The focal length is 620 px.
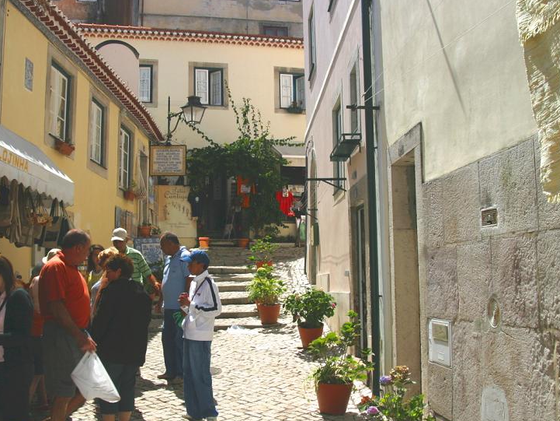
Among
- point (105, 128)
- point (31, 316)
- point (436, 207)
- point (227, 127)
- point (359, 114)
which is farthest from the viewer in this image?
point (227, 127)

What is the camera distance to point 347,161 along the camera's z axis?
362 inches

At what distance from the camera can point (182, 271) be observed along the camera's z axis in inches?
291

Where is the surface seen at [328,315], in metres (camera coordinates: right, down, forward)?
(0.73, 1.61, 9.55)

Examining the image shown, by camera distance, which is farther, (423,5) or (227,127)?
(227,127)

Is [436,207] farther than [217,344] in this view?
No

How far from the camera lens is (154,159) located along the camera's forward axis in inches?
669

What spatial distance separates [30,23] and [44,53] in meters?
0.68

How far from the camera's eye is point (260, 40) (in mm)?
22532

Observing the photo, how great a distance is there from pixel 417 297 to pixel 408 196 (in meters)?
1.01

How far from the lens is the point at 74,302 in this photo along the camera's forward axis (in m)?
4.80

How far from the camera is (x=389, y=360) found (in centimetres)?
640

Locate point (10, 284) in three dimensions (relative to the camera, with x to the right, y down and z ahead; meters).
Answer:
(-1.93, 0.53, 4.32)

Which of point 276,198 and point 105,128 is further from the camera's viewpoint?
point 276,198

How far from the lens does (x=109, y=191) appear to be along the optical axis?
13.4 meters

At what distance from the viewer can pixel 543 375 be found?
11.5ft

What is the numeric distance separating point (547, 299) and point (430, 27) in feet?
8.81

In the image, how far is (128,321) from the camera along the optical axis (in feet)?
18.1

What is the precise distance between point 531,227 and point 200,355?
337 centimetres

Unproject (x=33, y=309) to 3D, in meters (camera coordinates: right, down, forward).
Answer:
(-1.81, 0.72, 4.44)

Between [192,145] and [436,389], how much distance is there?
18070 mm

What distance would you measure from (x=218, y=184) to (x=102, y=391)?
18580mm

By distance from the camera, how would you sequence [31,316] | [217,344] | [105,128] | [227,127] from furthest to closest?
[227,127], [105,128], [217,344], [31,316]
